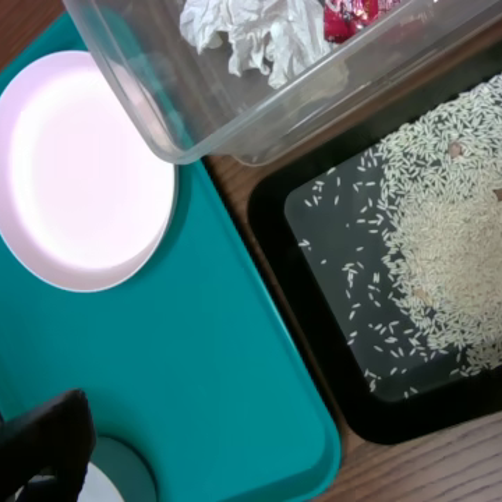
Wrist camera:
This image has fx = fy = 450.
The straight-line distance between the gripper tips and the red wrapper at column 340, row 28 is 24.1 centimetres.
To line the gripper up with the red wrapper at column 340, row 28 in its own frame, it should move 1.9 centimetres right and 7.9 centimetres up.
